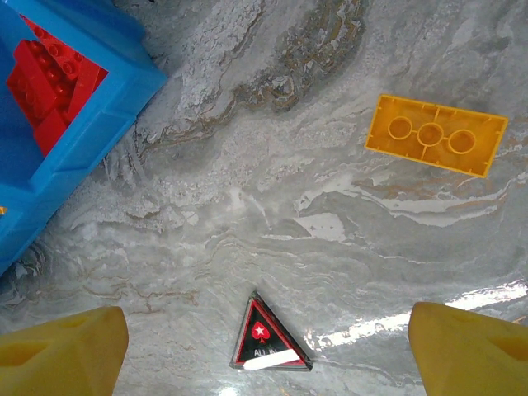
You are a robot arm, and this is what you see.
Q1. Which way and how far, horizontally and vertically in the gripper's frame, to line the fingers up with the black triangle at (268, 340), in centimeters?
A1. 0.2 cm right and 13.1 cm down

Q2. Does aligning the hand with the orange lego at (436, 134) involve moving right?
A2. Yes

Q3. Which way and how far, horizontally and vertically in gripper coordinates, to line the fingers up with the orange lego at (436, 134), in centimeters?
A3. 9.4 cm right and 2.8 cm up

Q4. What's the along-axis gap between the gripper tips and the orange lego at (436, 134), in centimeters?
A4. 10.6 cm

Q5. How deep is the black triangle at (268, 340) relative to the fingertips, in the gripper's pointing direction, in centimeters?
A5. 10.7 cm

